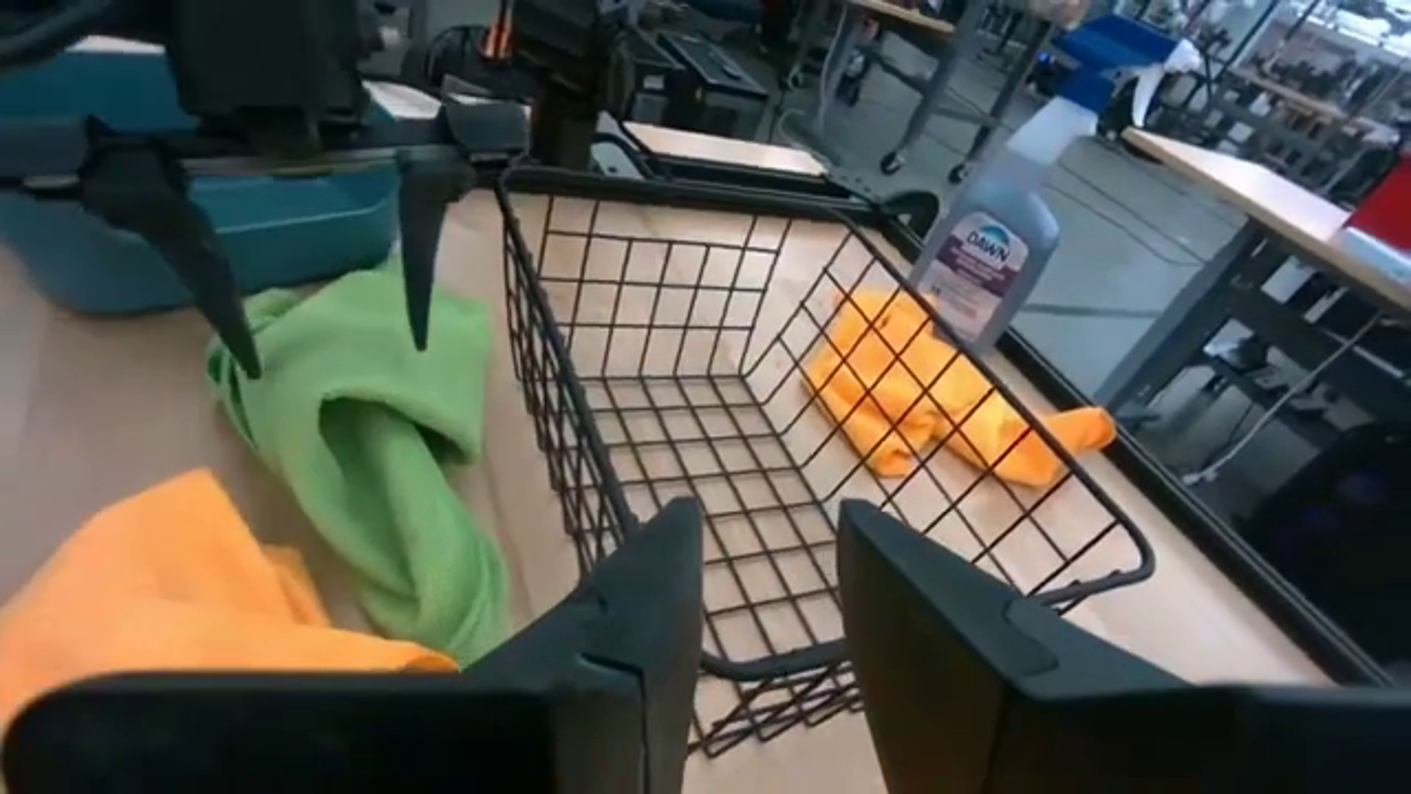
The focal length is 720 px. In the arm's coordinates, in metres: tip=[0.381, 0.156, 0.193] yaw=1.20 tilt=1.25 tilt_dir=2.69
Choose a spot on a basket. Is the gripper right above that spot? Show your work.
Basket: pixel (728, 420)
Spot straight below the gripper: below the picture
Gap right in the picture ≈ 0.053 m
Gap up in the picture ≈ 0.269 m
Picture right, in the arm's axes = (cos(yaw), sin(yaw)) = (cos(1.20), sin(1.20)) = (0.362, 0.932)
Picture up, in the arm's axes = (-sin(yaw), cos(yaw)) = (-0.932, 0.362)
Move = gap right × picture right + gap up × picture up = 0.053 × (0.362, 0.932) + 0.269 × (-0.932, 0.362) = (-0.232, 0.147) m
New position = tip + move = (0.381, 0.156) + (-0.232, 0.147) = (0.149, 0.303) m
Distance to move = √((-0.232)² + 0.147²) = 0.275 m
Lined up (within 0.02 m)? 0.275 ≥ 0.02, so no
